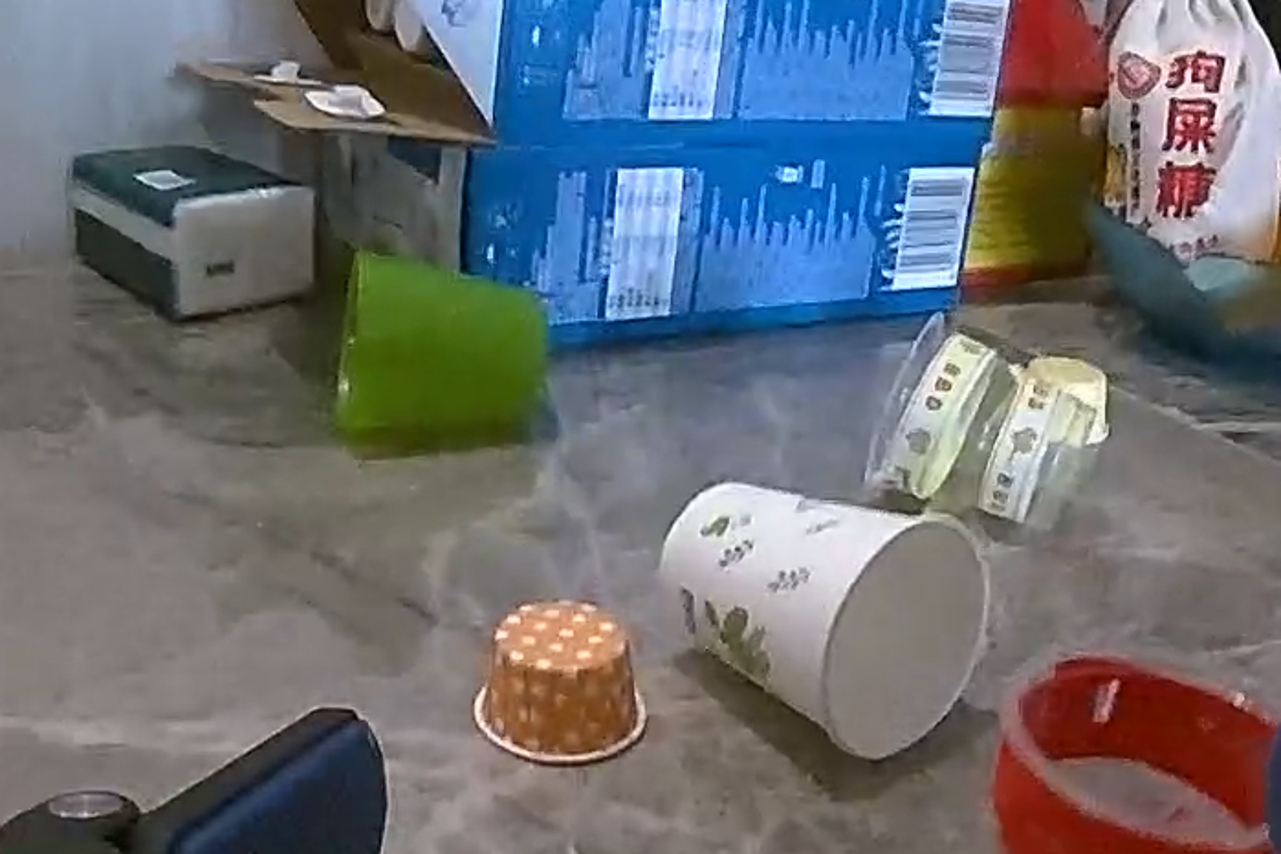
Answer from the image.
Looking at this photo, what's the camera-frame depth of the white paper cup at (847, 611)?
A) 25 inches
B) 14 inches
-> B)
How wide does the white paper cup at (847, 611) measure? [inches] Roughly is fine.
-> 2 inches
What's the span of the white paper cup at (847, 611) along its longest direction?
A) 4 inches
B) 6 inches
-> A)
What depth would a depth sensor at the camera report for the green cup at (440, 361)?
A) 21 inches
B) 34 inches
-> A)
